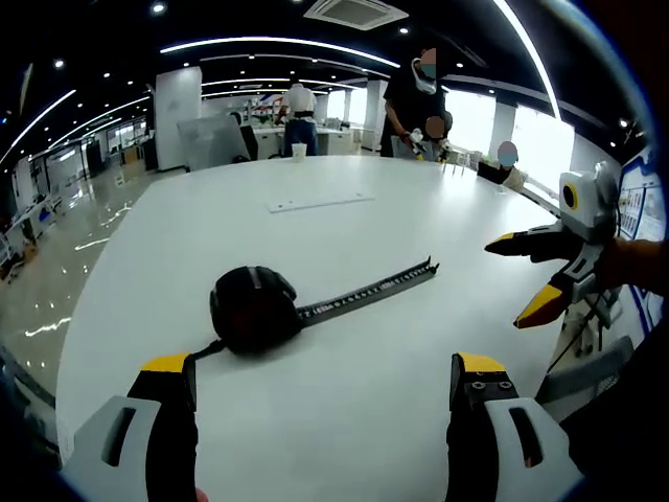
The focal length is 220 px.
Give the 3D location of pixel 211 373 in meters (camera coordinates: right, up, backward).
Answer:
(-0.126, -0.130, -0.186)

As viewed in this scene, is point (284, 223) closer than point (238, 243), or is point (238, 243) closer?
point (238, 243)

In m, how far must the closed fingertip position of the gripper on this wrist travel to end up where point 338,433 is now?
0.11

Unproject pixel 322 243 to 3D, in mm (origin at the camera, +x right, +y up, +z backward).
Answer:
(-12, 18, -402)

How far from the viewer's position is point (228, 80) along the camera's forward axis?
4.24m

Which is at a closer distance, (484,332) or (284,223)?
(484,332)

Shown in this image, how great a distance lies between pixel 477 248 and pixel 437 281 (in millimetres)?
207

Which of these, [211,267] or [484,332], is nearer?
[484,332]

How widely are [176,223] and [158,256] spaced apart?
0.14 meters

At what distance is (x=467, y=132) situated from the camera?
13.842ft

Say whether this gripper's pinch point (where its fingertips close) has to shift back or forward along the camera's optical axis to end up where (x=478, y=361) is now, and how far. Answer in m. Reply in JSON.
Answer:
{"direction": "back", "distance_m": 0.032}

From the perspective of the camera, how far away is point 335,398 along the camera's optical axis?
180 millimetres

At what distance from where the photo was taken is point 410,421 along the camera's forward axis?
0.16 meters

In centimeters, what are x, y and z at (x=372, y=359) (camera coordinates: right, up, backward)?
(4.8, -11.7, -21.9)

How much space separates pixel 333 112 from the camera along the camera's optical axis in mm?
5723

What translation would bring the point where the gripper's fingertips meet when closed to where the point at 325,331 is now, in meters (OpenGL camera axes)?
(-0.008, -0.034, -0.134)

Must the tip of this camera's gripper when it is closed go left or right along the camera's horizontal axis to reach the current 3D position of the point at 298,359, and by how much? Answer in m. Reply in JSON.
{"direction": "left", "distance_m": 0.037}

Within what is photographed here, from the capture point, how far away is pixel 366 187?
0.69m

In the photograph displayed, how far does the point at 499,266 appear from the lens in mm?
383

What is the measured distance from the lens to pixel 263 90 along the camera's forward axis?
4.95 m

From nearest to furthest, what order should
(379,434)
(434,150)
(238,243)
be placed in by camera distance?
1. (379,434)
2. (238,243)
3. (434,150)

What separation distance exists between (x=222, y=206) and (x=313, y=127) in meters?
2.46

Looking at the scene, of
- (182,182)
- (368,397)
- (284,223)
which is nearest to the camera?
(368,397)

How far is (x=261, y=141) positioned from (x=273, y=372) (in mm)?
3139

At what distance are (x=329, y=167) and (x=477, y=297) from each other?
76.9 centimetres

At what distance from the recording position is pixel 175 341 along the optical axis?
0.677ft

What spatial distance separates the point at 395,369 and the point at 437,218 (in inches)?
18.44
